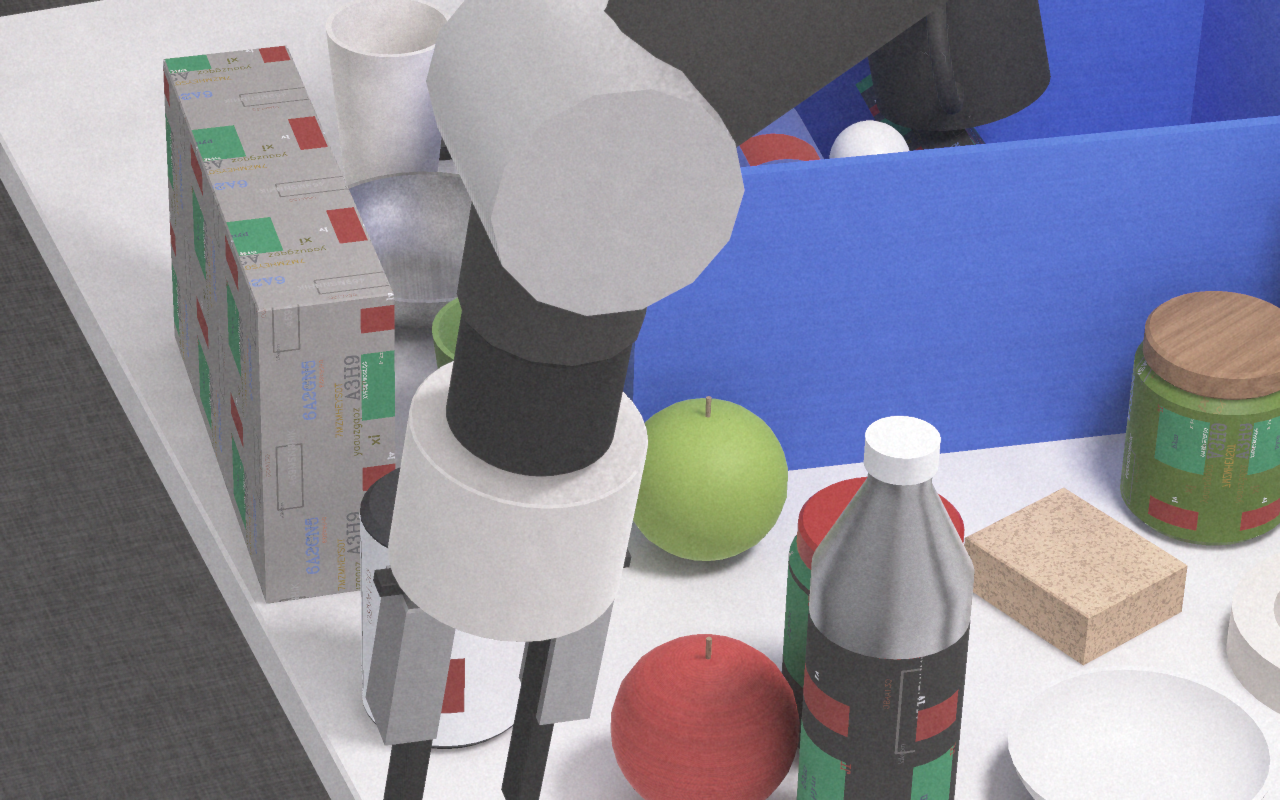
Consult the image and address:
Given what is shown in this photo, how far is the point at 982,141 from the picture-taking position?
2.168m

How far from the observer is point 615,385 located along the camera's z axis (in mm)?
1350

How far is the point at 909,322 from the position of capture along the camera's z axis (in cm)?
195.2

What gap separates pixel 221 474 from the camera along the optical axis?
77.50 inches

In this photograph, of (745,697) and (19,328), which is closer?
(745,697)

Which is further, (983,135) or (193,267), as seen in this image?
(983,135)

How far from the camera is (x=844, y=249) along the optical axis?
6.298 feet

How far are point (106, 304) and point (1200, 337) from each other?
56.5 centimetres

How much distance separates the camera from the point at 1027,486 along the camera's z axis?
6.492 ft

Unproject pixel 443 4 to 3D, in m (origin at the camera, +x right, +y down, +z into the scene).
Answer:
(-0.114, -0.229, 2.369)

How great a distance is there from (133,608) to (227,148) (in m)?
1.034

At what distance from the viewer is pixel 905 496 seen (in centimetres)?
163.1

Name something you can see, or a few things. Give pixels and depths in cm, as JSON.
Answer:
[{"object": "bottle", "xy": [887, 633], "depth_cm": 164.4}, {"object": "cup", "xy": [384, 85], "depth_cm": 211.1}]

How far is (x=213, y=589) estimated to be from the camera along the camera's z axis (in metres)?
2.915

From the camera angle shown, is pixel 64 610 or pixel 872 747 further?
pixel 64 610

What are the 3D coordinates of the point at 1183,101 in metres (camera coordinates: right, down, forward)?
(0.296, -0.163, 2.228)

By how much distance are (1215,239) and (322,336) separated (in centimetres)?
44.9

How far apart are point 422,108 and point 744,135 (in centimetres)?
84.4
